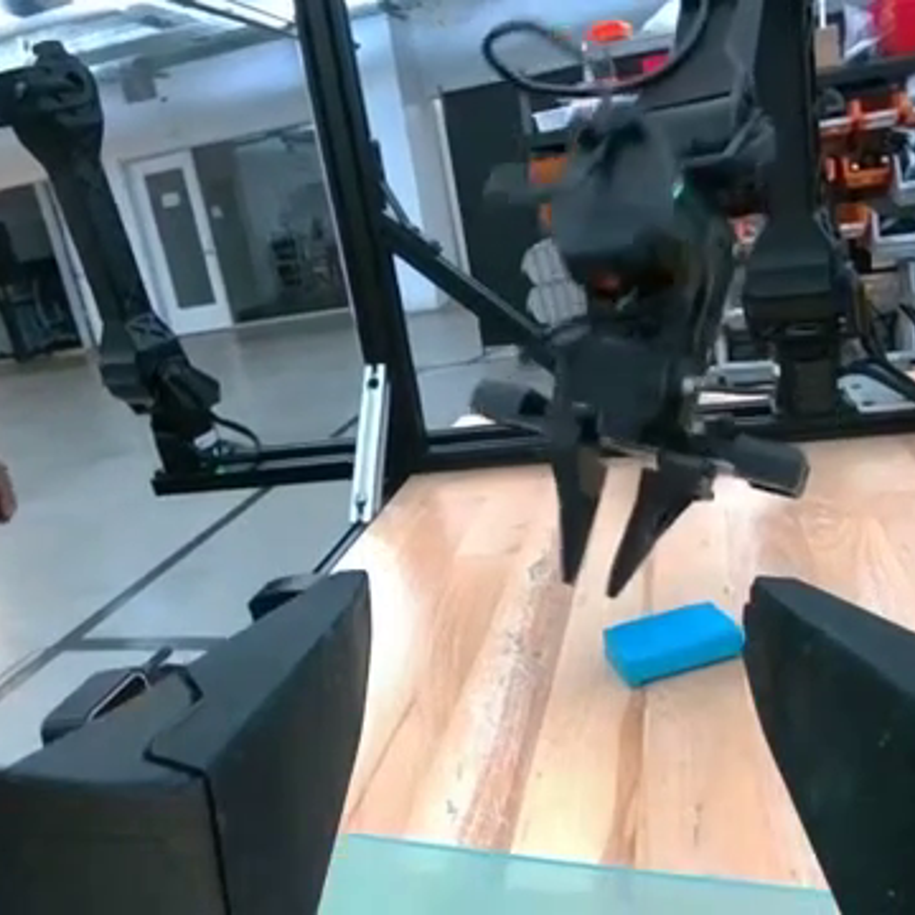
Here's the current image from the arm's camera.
How far forward along the tool axis does the blue block at pixel (682, 639) sit relative to the gripper's fingertips (cm)?
Answer:
about 25.9 cm
up or down in the picture so the gripper points at the blue block at pixel (682, 639)
Answer:
down
Is the blue block at pixel (682, 639) sitting left or right of the fingertips?
Answer:
right
